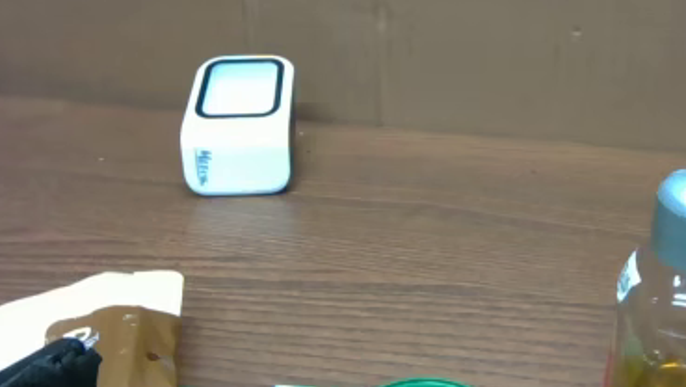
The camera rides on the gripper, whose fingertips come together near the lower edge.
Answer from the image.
Tell me the along-axis distance from the gripper's tips to the white label near column 629, row 278. Use cm. Round it. Don't use digits.

eleven centimetres

What lateral correction lines the TCP up with the white label near column 629, row 278? Use cm. Round it. Don't use digits.

eight centimetres to the right

